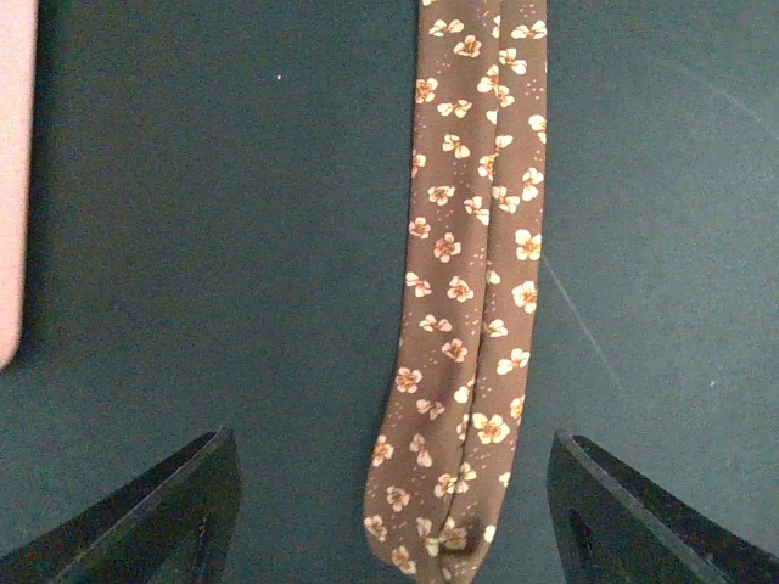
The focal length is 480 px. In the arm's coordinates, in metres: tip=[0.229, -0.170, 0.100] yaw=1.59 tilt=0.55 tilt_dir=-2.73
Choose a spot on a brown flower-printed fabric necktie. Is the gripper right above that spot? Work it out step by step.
Brown flower-printed fabric necktie: pixel (442, 461)
Where the gripper would land: (447, 397)
Gap right in the picture ≈ -0.002 m
Gap up in the picture ≈ -0.024 m
Picture right, in the arm's axes = (cos(yaw), sin(yaw)) = (cos(1.59), sin(1.59)) = (-0.019, 1.000)
Picture up, in the arm's axes = (-sin(yaw), cos(yaw)) = (-1.000, -0.019)
Move = gap right * picture right + gap up * picture up = -0.002 * (-0.019, 1.000) + (-0.024) * (-1.000, -0.019) = (0.024, -0.002) m
Target = tip + move = (0.229, -0.170) + (0.024, -0.002) = (0.253, -0.172) m
Length of the move = sqrt(0.024^2 + (-0.002)^2) = 0.024 m
Lined up (within 0.02 m)? 0.024 >= 0.02, so no
